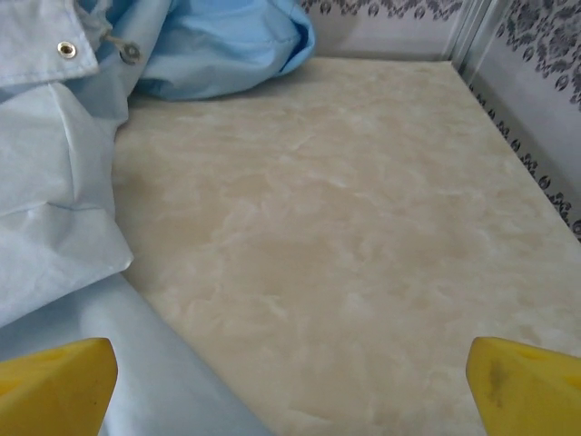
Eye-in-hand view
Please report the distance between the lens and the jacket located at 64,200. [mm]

approximately 185 millimetres

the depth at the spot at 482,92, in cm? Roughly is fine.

approximately 45 centimetres

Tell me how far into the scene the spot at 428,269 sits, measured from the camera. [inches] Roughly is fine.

approximately 10 inches

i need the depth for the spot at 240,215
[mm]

approximately 261 millimetres

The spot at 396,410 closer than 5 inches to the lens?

no

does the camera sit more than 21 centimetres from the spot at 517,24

yes

